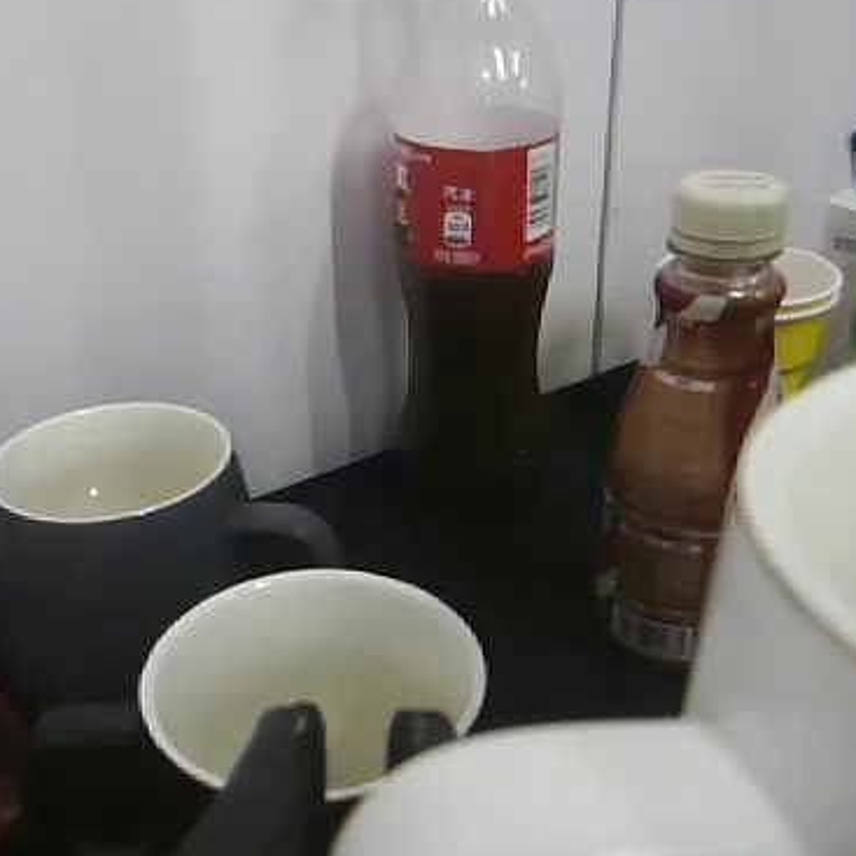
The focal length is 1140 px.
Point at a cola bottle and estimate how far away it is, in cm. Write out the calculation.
Location: (479, 106)
Edges: (397, 236), (553, 236)
Apparent size = 553 − 397 = 156 px
Real size ≈ 5.7 cm
Depth = focal length × real size / apparent size = 1140 × 5.7 / 156 = 41.7 cm
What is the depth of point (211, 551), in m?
0.35
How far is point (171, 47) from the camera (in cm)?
39.9
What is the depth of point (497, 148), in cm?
39.8
